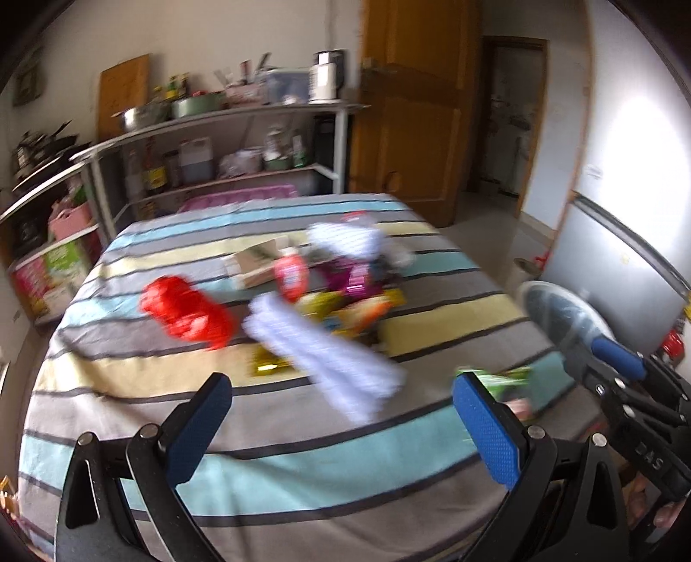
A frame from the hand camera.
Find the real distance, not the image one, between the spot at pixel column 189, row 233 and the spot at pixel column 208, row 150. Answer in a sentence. A string stretched from the spot at pixel column 189, row 233 to the spot at pixel column 208, row 150 would measure 35.0 inches.
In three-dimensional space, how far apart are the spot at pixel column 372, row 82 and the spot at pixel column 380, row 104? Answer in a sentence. In the real scene, the spot at pixel column 372, row 82 and the spot at pixel column 380, row 104 are separated by 4.8 inches, point to point.
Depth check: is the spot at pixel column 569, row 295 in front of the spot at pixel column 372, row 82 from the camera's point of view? yes
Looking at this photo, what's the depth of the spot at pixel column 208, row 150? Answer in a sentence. In camera coordinates, the spot at pixel column 208, row 150 has a depth of 38.2 inches.
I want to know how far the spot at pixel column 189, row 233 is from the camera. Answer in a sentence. From the lens, the spot at pixel column 189, row 233 is about 15.0 inches away.
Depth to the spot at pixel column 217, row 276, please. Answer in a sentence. The spot at pixel column 217, row 276 appears at a camera distance of 11.5 inches.
